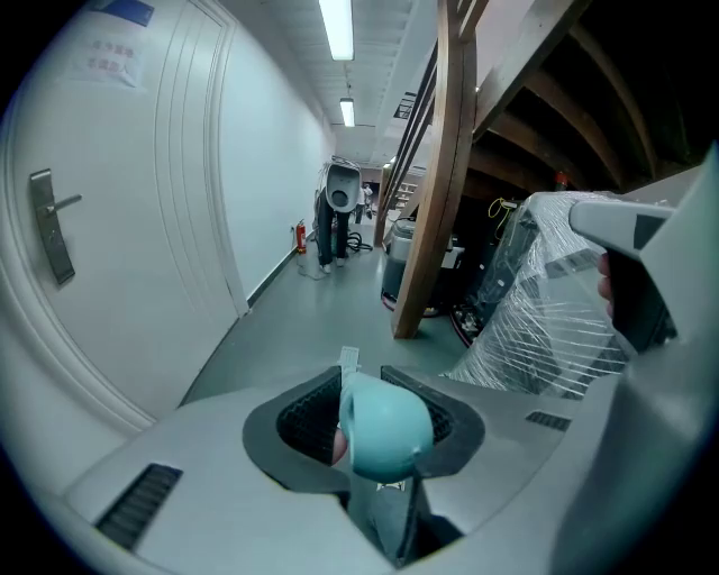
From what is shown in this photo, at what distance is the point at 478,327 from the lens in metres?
1.179

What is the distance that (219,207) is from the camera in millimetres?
840

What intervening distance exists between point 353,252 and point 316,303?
1.457 metres

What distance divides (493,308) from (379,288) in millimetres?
1135

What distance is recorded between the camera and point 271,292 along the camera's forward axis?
1633mm

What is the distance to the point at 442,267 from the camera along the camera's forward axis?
4.114ft

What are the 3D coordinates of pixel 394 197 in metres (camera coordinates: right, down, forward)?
(0.463, -1.152, 2.024)

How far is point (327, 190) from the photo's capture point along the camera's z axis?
143.9 cm

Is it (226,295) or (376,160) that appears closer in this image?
(226,295)

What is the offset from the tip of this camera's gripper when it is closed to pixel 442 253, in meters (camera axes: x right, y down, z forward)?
(0.455, -0.236, 0.773)

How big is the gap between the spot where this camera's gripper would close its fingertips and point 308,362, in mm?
1078

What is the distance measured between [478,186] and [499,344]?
115.4 centimetres

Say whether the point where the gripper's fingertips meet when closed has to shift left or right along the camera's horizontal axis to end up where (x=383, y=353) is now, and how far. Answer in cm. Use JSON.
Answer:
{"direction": "right", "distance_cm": 16.5}

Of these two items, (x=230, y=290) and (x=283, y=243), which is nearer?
(x=230, y=290)

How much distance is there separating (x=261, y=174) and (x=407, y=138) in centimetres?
142.1

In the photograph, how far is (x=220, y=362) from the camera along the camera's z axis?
906 mm

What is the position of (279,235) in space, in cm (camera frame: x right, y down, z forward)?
(-94.3, -59.9, 185.2)

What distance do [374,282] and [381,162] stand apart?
403.3 cm

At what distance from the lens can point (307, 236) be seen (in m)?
2.887

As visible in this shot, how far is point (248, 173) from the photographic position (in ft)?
3.505

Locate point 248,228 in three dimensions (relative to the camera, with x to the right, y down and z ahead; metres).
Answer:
(-0.927, -0.484, 1.242)

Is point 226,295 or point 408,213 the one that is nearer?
point 226,295

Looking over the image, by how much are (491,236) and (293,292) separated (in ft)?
5.966

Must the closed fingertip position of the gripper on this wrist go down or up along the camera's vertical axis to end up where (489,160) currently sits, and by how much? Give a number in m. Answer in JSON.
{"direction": "up", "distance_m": 0.821}

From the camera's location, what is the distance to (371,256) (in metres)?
2.680

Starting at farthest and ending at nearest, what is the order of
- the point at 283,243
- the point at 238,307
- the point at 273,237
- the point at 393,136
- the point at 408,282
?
the point at 393,136
the point at 283,243
the point at 273,237
the point at 238,307
the point at 408,282

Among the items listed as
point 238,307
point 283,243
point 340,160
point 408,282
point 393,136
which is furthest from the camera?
point 393,136
